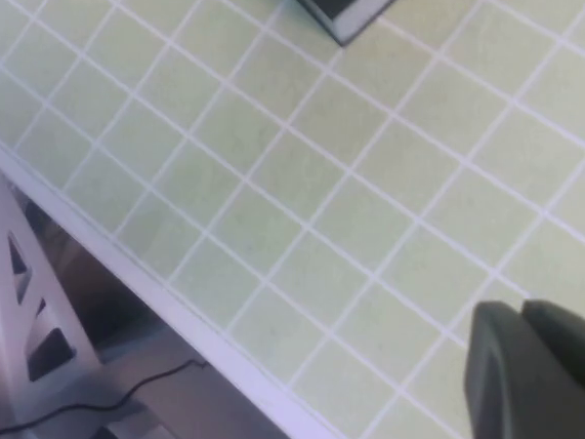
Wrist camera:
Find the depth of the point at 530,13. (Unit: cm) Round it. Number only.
33
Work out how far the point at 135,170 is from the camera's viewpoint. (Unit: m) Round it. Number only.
0.38
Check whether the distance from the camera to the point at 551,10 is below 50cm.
Yep
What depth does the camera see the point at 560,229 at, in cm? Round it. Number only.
32
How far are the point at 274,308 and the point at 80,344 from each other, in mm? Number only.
138
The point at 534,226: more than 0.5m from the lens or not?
Nope
